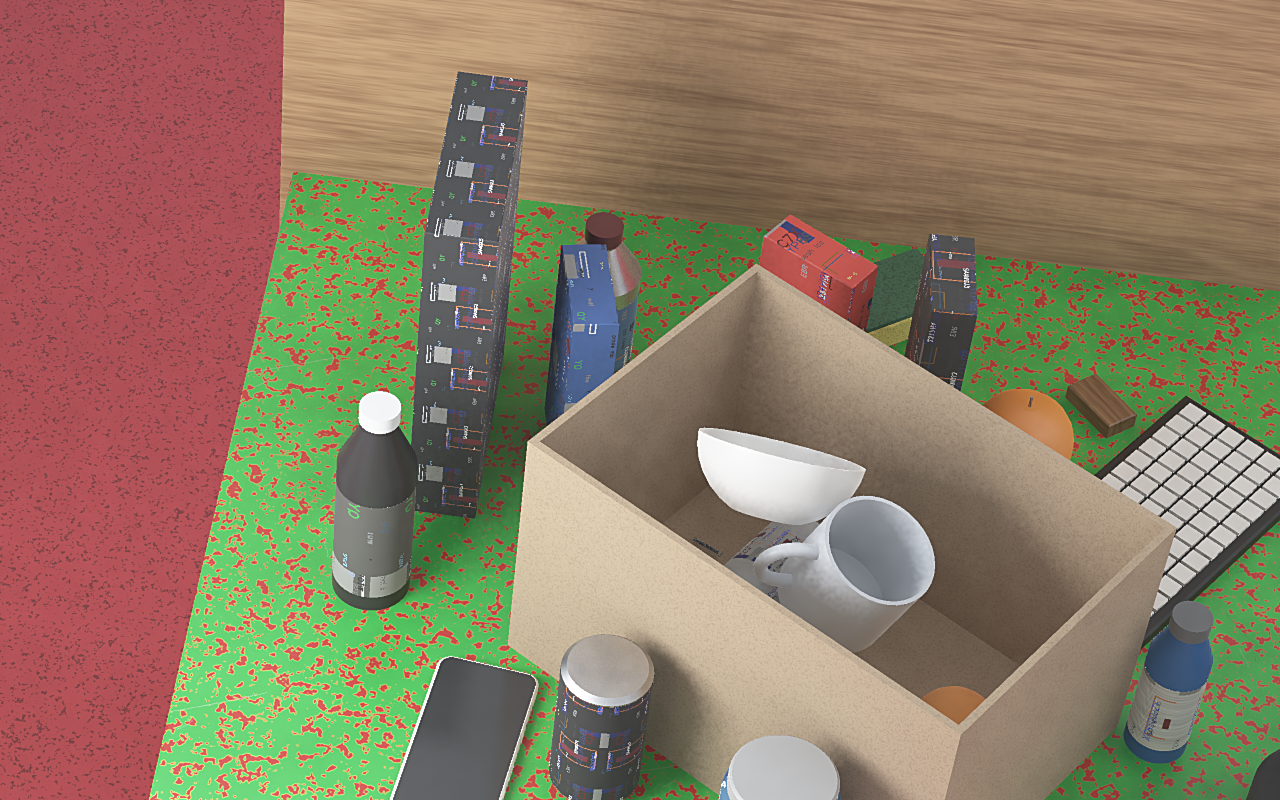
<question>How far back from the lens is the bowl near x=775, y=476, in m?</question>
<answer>2.40 m</answer>
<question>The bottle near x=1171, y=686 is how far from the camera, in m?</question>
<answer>2.49 m</answer>
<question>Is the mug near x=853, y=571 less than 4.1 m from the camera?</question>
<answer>Yep</answer>
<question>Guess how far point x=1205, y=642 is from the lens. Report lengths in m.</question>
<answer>2.48 m</answer>
